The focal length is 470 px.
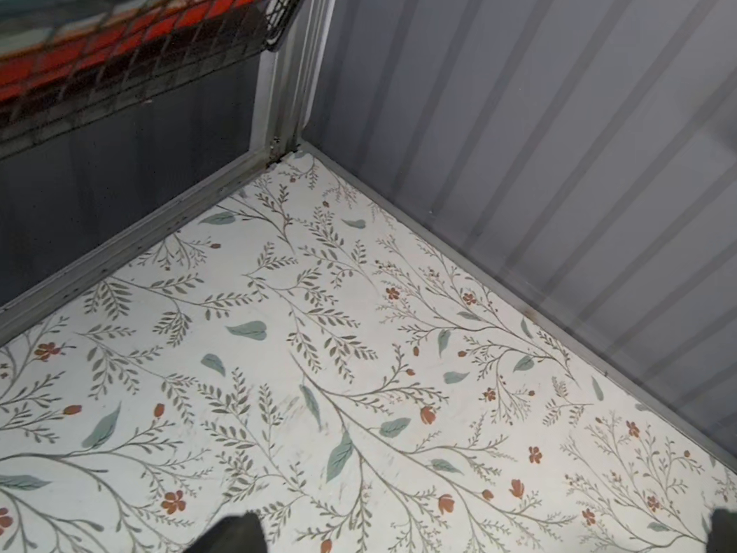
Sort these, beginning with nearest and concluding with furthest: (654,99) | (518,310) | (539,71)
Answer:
1. (654,99)
2. (539,71)
3. (518,310)

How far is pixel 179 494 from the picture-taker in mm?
369

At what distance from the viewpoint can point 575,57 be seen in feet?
1.317

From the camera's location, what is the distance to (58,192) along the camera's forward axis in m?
0.431

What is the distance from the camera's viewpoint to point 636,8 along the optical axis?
0.352m

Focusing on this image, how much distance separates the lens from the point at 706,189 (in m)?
0.394

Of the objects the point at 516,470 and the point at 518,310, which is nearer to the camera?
the point at 516,470

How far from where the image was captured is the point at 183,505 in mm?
365

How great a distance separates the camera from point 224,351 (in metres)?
0.435

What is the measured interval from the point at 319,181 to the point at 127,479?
32.8 centimetres

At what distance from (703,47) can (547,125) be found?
0.497 feet

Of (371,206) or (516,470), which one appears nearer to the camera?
(516,470)

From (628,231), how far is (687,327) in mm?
138

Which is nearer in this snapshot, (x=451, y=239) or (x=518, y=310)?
(x=518, y=310)

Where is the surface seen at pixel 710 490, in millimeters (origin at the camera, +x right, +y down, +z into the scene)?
(395, 235, 476)

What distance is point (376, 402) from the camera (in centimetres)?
44.1

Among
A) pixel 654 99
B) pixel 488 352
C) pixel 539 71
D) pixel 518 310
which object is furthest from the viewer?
pixel 518 310

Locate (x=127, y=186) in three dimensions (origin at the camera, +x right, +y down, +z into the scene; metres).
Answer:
(-0.210, -0.078, 0.493)

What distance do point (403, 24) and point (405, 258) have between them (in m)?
0.230

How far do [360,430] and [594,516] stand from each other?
0.243 meters

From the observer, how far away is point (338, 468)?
1.315 ft

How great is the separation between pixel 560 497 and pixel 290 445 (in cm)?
25.6

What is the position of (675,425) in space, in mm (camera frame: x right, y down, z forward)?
(378, 175, 516)
